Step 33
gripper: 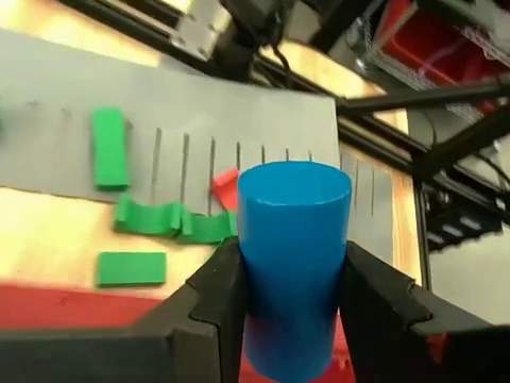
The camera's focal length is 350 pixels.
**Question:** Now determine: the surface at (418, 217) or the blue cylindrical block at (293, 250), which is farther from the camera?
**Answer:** surface at (418, 217)

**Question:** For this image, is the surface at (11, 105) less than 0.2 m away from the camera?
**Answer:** no

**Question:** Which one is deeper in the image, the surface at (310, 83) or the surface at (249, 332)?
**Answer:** surface at (310, 83)

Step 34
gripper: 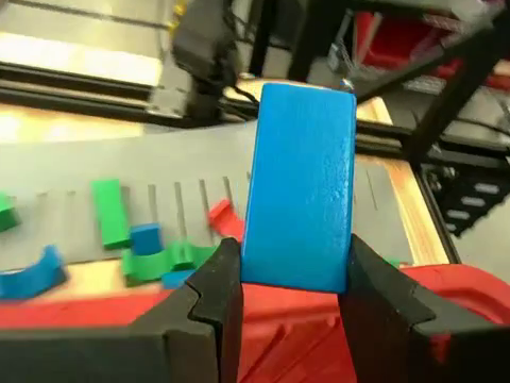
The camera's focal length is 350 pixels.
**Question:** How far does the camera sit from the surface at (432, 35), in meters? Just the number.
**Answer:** 1.979

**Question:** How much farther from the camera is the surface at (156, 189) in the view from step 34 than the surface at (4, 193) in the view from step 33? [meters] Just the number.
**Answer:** 0.137

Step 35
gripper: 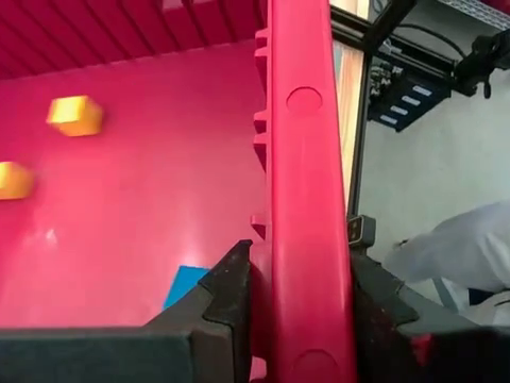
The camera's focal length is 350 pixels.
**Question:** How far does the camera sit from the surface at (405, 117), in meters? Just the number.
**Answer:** 0.773

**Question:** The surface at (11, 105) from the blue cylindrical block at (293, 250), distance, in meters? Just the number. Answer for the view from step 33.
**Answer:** 0.379

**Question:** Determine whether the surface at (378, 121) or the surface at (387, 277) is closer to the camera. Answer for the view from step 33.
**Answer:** surface at (387, 277)

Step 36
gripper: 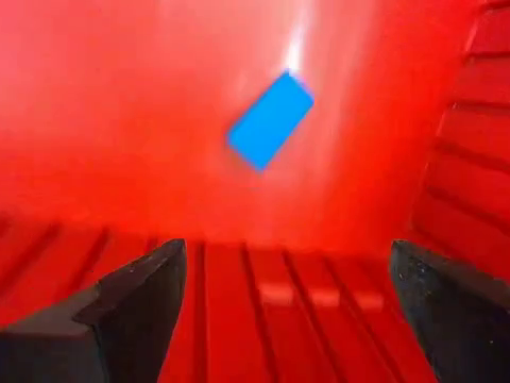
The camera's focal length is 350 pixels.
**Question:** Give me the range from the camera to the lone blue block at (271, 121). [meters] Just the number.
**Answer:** 0.227

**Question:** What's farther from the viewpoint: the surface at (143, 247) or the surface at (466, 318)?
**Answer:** surface at (143, 247)

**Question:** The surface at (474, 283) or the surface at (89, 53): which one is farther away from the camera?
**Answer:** surface at (89, 53)

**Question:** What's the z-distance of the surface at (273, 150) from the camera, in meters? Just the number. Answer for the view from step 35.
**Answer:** 0.089

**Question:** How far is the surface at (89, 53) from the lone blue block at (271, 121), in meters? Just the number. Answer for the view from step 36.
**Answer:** 0.115

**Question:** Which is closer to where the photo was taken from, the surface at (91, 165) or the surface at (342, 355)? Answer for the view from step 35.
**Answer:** surface at (342, 355)

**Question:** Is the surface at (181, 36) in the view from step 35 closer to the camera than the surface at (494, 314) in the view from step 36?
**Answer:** no

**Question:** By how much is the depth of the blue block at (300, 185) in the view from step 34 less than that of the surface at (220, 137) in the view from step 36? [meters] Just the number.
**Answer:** 0.129

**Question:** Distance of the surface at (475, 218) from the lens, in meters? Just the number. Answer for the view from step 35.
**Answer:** 0.825

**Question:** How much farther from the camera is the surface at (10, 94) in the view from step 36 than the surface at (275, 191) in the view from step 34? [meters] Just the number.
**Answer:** 0.098

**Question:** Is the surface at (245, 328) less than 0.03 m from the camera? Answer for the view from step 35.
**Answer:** no

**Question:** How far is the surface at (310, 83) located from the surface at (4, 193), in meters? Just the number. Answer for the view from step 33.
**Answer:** 0.433

